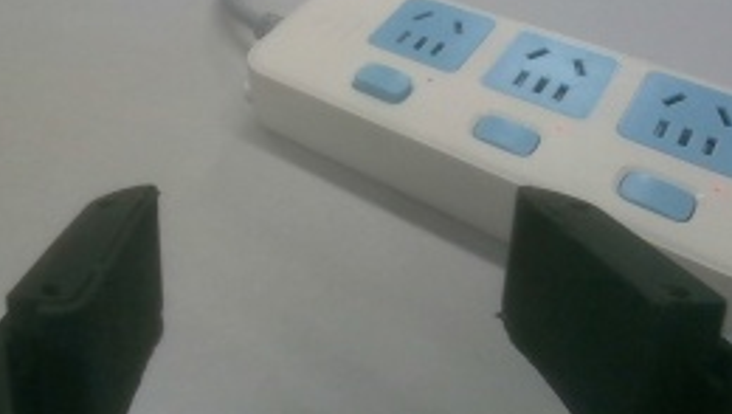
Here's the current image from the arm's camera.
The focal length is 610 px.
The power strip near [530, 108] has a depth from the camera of 7.6 inches.
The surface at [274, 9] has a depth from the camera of 10.8 inches.
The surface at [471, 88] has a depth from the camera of 7.8 inches.
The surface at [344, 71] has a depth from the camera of 8.0 inches.
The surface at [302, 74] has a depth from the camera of 7.9 inches.
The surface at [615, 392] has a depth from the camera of 3.1 inches.
